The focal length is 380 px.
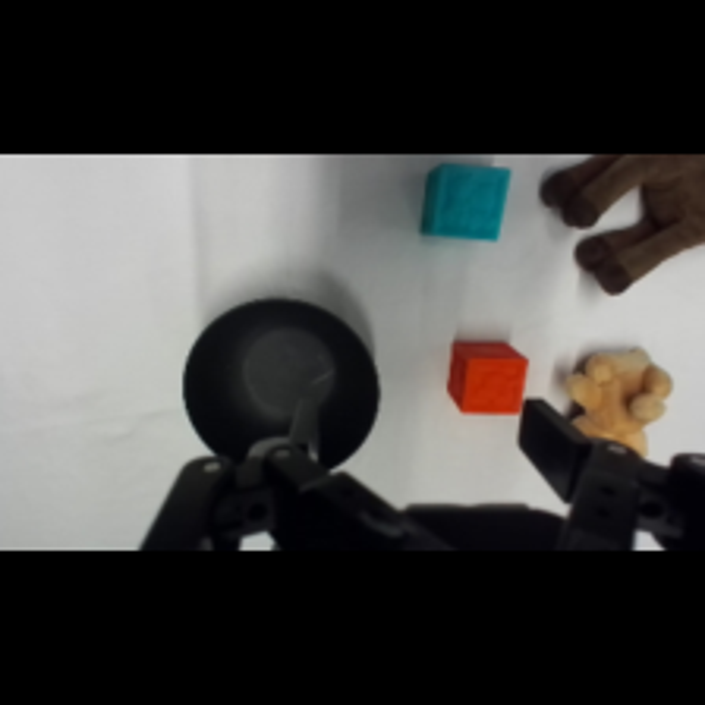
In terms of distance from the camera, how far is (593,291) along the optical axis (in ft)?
1.248

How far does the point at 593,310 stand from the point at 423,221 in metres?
0.197

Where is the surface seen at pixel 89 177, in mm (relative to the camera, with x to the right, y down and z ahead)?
(-240, -164, 346)

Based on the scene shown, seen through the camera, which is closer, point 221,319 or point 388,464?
point 221,319

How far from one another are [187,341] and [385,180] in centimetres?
25.1

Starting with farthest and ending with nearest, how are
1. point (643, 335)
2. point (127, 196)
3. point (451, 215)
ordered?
point (643, 335)
point (127, 196)
point (451, 215)

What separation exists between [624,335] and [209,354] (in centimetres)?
41.6

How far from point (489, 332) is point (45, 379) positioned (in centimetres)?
46.5

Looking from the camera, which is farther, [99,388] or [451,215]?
[99,388]

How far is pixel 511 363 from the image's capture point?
0.347 meters

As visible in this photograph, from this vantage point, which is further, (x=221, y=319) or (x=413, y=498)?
(x=413, y=498)

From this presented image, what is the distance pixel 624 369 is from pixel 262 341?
35.5cm

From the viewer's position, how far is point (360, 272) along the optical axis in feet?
1.223

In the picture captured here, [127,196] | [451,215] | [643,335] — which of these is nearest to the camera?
[451,215]

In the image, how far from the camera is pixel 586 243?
355 mm

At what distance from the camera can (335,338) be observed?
14.70 inches

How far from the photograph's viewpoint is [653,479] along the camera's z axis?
0.348 feet

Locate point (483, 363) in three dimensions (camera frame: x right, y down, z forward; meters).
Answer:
(0.118, 0.006, 0.347)

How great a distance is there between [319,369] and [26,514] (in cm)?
39.0

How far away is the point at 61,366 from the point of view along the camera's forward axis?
395mm

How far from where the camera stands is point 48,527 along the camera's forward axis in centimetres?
45.1

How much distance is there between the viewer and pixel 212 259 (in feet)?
1.206

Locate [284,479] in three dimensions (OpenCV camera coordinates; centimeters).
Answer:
(-1.8, 3.1, 9.7)
